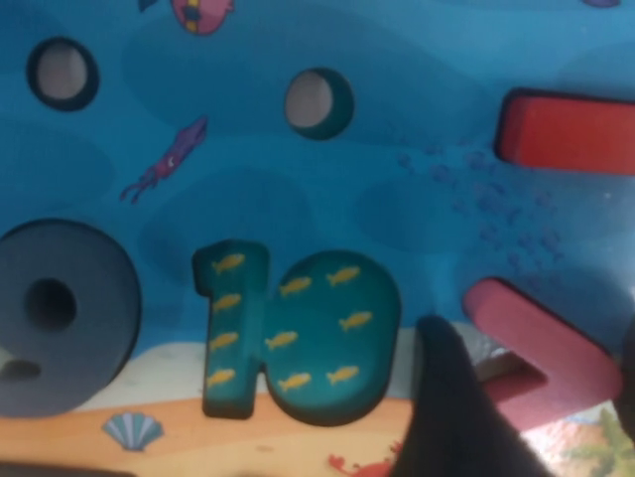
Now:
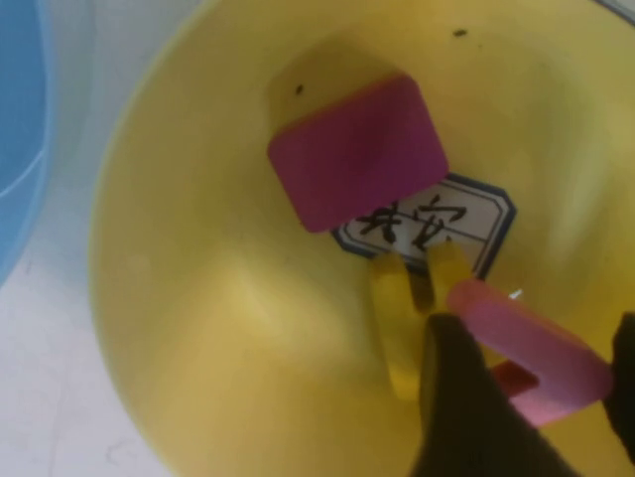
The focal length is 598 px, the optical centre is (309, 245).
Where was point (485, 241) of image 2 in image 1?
out of view
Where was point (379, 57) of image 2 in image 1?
out of view
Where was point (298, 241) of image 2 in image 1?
out of view
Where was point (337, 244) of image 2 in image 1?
out of view
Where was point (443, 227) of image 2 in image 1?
out of view
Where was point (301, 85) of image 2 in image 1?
out of view
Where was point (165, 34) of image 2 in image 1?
out of view
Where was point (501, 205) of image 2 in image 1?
out of view
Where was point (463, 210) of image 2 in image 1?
out of view
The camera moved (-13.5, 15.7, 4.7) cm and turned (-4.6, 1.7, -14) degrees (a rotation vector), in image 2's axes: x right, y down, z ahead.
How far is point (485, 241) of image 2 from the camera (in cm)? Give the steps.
Same point in image 1: out of view, so can't triangulate
Estimated depth ≈ 13.9 cm
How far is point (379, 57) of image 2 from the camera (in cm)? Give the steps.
Same point in image 1: out of view, so can't triangulate
Estimated depth ≈ 12.6 cm
